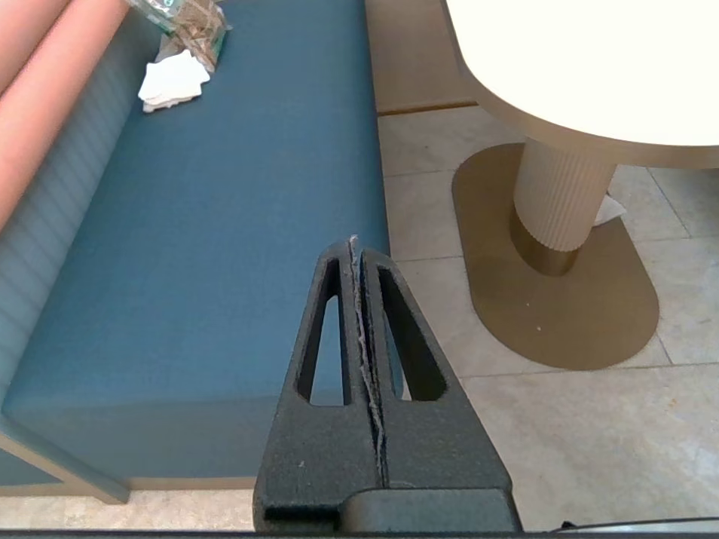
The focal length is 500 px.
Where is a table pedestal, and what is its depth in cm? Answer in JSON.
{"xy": [563, 291], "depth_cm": 124.7}
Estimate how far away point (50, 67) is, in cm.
78.2
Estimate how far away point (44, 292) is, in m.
0.76
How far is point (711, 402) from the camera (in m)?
1.03
